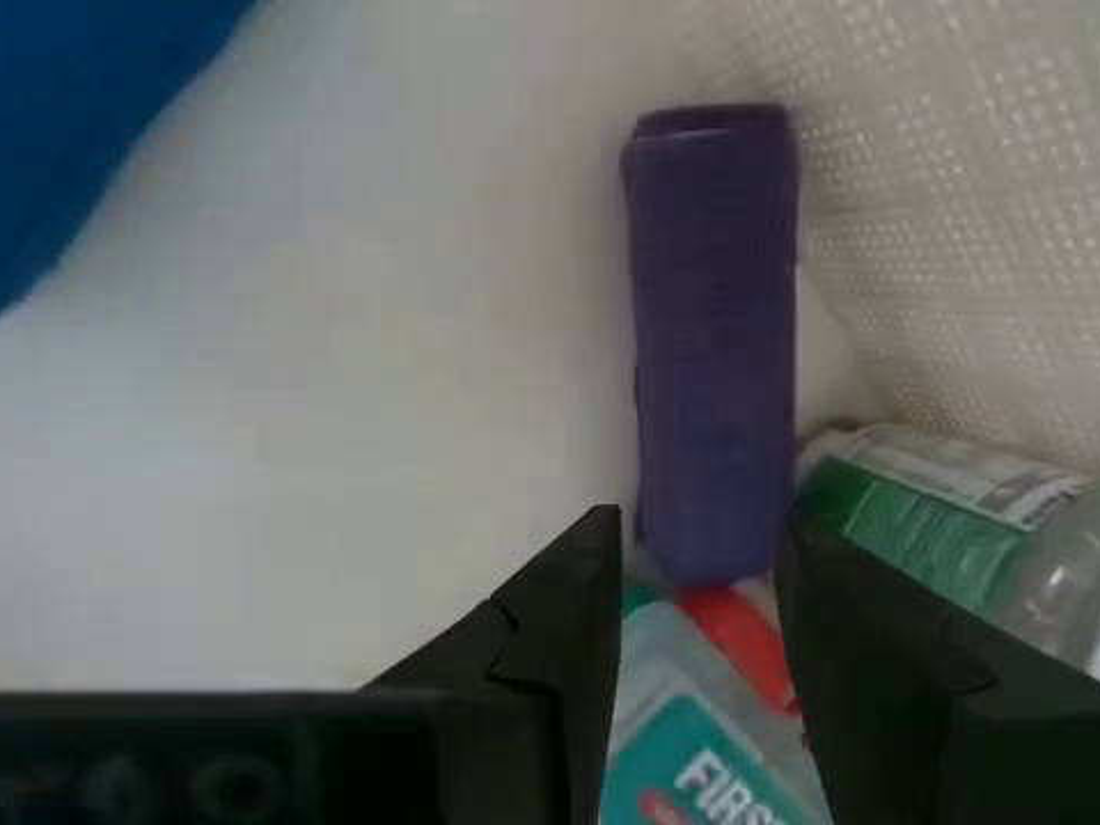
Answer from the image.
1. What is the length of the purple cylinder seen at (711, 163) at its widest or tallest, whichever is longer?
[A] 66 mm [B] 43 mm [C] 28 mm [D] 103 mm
[D]
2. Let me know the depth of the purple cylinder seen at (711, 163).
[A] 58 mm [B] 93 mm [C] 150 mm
[C]
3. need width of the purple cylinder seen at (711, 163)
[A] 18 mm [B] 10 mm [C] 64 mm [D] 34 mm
[D]
